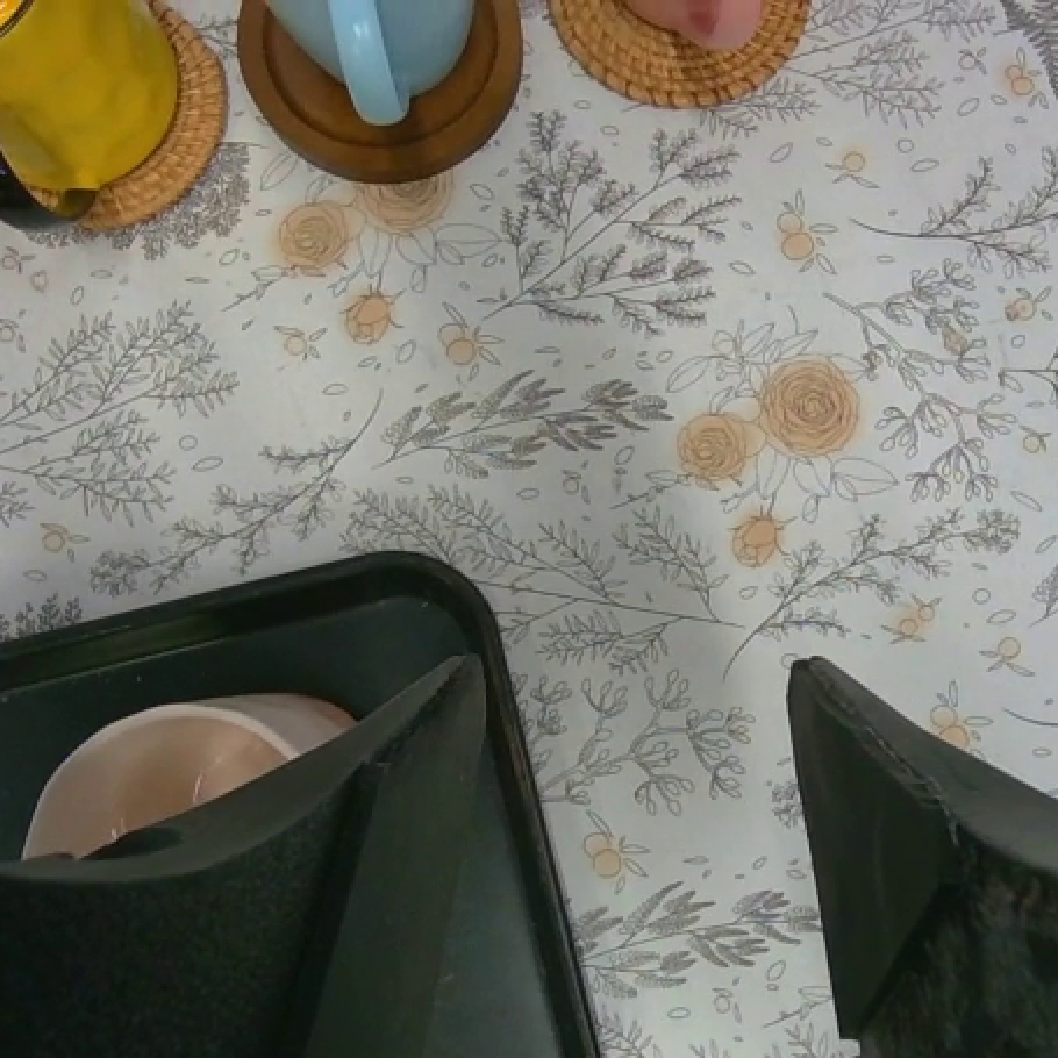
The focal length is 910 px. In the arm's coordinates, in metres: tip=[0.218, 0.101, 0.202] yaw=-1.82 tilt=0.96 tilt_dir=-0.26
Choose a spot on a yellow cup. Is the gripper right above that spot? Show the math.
Yellow cup: pixel (52, 94)
Spot straight below the gripper: (629, 665)
Gap right in the picture ≈ -0.184 m
Gap up in the picture ≈ 0.181 m
Picture right, in the arm's axes = (cos(yaw), sin(yaw)) = (cos(-1.82), sin(-1.82)) = (-0.247, -0.969)
Picture up, in the arm's axes = (-sin(yaw), cos(yaw)) = (0.969, -0.247)
Move = gap right × picture right + gap up × picture up = -0.184 × (-0.247, -0.969) + 0.181 × (0.969, -0.247) = (0.221, 0.134) m
New position = tip + move = (0.218, 0.101) + (0.221, 0.134) = (0.439, 0.235) m
Length of the move = √(0.221² + 0.134²) = 0.258 m
Lined up (within 0.02 m)? 0.258 ≥ 0.02, so no
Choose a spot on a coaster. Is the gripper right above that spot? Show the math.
Coaster: pixel (640, 59)
Spot straight below the gripper: (629, 665)
Gap right in the picture ≈ 0.003 m
Gap up in the picture ≈ 0.238 m
Picture right, in the arm's axes = (cos(yaw), sin(yaw)) = (cos(-1.82), sin(-1.82)) = (-0.247, -0.969)
Picture up, in the arm's axes = (-sin(yaw), cos(yaw)) = (0.969, -0.247)
Move = gap right × picture right + gap up × picture up = 0.003 × (-0.247, -0.969) + 0.238 × (0.969, -0.247) = (0.230, -0.062) m
New position = tip + move = (0.218, 0.101) + (0.230, -0.062) = (0.448, 0.039) m
Length of the move = √(0.230² + (-0.062)²) = 0.238 m
Lined up (within 0.02 m)? 0.238 ≥ 0.02, so no
